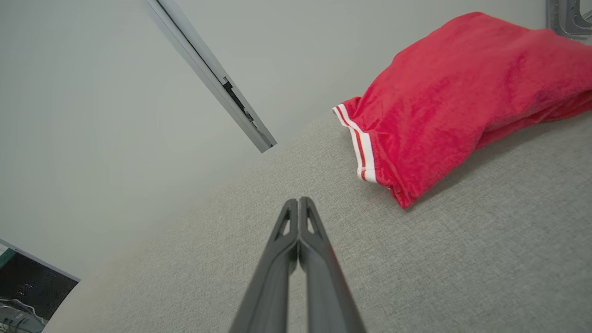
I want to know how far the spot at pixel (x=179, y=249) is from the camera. 347 mm
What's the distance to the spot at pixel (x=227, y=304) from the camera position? 224 mm
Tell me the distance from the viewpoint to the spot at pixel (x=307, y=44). 639 mm
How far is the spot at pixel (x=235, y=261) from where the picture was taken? 260 mm
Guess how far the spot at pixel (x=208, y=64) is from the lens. 635 mm
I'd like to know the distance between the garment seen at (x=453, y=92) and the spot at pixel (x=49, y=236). 1289 mm
